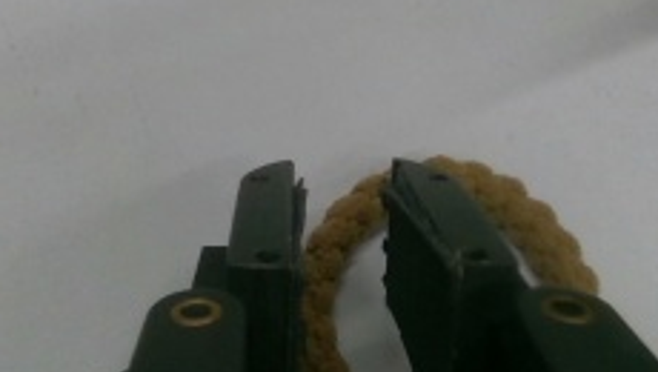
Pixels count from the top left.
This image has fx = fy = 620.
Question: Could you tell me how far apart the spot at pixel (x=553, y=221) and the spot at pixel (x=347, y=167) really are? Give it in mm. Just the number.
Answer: 42

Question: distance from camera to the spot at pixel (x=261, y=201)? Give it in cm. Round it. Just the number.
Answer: 9

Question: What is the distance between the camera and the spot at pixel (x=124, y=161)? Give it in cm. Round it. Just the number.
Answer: 12

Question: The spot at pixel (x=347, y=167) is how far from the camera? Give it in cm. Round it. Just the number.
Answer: 13

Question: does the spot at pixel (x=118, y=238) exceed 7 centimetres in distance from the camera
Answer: Yes

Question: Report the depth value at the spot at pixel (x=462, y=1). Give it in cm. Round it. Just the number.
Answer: 15

